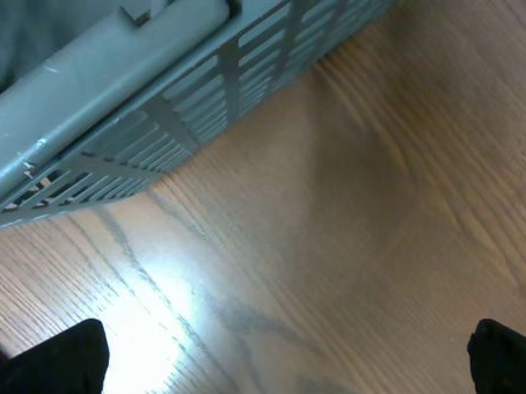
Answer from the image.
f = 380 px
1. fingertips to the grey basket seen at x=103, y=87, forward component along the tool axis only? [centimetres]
1.3 centimetres
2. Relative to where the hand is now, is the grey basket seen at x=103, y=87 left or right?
left
